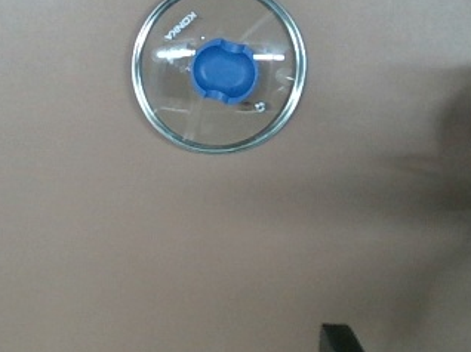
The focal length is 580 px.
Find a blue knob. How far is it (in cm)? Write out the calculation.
Location: (222, 65)
Opposite edges: (193, 60), (256, 81)
Size in pixels = sqrt((256 - 193)^2 + (81 - 60)^2) = 66 px
Actual size: about 6.1 cm
Depth = focal length * actual size / size in pixels = 580 * 6.1 / 66 = 53.6 cm
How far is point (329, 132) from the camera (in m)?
0.596
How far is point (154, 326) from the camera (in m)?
0.623
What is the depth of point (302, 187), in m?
0.605
